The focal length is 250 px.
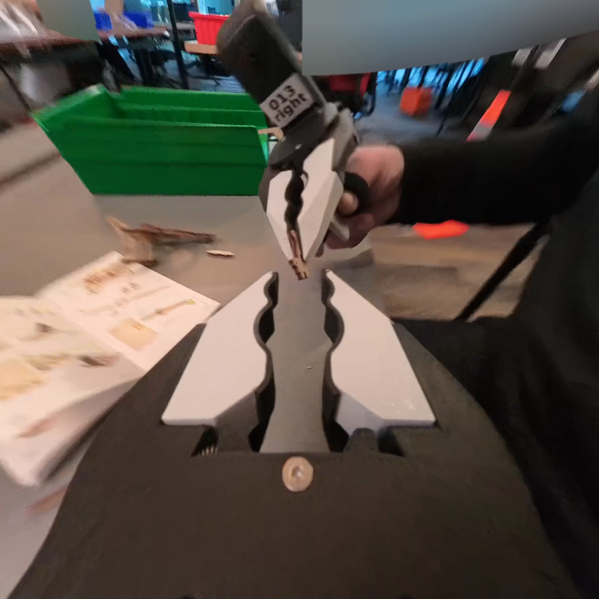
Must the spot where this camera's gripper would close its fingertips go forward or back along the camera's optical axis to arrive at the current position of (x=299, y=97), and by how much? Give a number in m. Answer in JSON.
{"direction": "forward", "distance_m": 0.061}

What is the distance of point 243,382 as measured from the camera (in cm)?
7.2

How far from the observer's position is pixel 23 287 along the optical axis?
26.6 cm

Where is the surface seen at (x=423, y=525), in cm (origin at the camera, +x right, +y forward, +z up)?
(2.1, 4.3, -3.8)

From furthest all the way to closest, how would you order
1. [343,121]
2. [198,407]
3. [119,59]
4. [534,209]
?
[119,59], [534,209], [343,121], [198,407]

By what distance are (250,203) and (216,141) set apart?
0.305ft

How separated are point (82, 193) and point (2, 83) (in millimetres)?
3340

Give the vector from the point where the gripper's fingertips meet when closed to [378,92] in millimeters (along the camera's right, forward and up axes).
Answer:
(1508, 4639, 3925)

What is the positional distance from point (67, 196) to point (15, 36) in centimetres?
214.0

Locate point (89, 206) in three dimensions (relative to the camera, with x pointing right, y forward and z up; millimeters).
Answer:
(-316, 377, 140)

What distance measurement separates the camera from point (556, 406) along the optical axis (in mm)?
135

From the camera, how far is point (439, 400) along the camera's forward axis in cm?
6.7

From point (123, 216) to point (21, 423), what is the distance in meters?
0.309

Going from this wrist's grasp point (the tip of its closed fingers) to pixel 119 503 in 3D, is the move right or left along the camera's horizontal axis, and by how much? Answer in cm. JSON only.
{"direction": "left", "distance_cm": 3.5}

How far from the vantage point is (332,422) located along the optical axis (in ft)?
0.623

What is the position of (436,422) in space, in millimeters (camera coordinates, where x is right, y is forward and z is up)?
(34, 62, -30)

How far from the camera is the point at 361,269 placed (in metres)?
0.312

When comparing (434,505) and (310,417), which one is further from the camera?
(310,417)

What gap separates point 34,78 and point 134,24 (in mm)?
1093

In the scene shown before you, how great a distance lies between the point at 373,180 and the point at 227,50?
14.3 centimetres

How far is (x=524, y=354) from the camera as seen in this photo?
16.8cm

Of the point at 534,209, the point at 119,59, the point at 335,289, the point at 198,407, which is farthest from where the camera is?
the point at 119,59

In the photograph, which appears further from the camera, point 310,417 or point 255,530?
point 310,417

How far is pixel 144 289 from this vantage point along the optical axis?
0.271 metres

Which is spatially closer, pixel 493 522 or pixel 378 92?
pixel 493 522

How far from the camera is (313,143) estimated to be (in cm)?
19.9

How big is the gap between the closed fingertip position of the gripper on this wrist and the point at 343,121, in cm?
13.1
